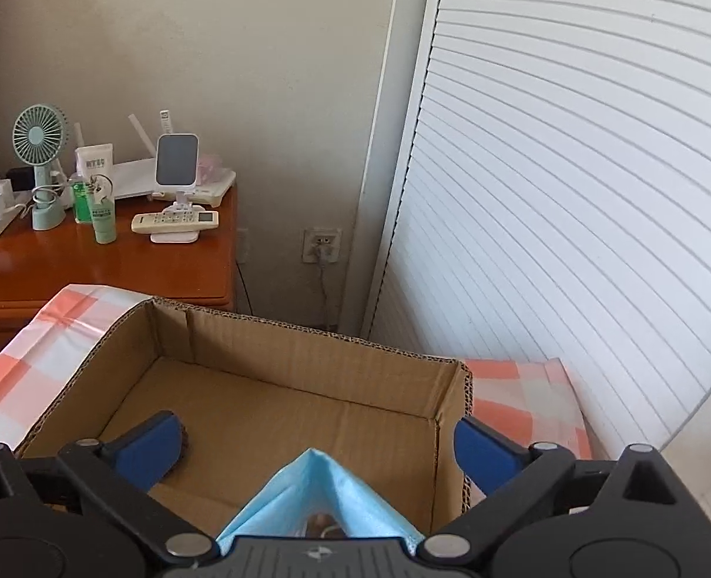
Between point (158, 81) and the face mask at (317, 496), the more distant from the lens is point (158, 81).
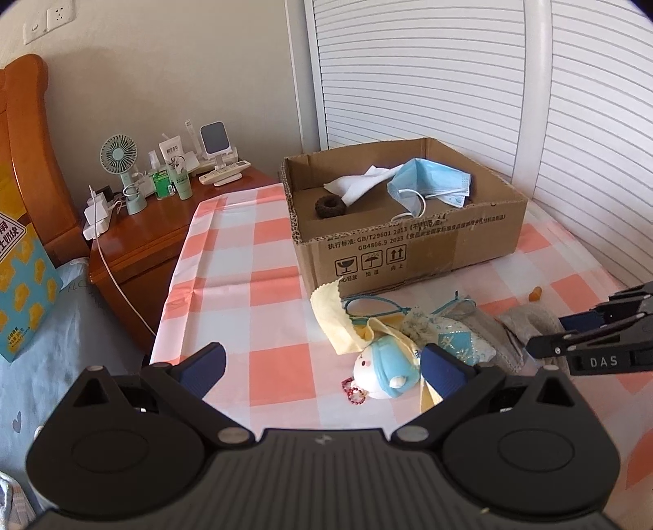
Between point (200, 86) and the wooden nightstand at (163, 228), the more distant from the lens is point (200, 86).
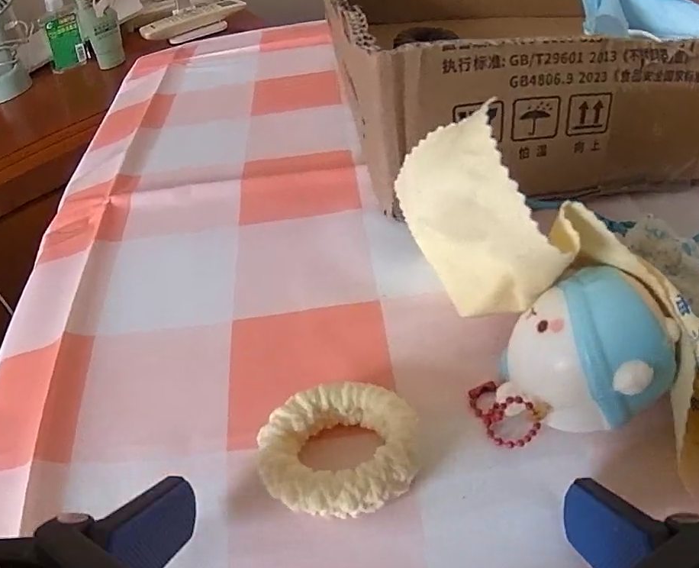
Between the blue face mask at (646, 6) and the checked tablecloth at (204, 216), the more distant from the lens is the blue face mask.
